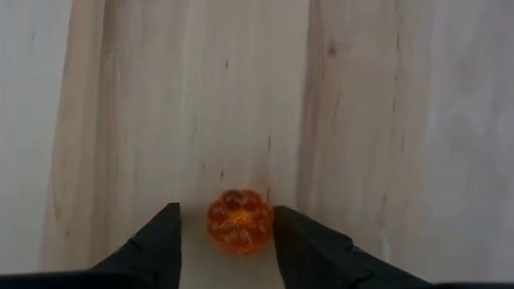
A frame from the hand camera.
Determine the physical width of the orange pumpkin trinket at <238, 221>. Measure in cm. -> About 2.2 cm.
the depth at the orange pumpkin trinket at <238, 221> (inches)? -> It's about 4.0 in away.
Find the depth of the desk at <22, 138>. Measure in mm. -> I'd say 119 mm.
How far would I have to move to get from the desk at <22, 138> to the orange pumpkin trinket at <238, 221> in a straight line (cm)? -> Straight line: 9.0 cm.
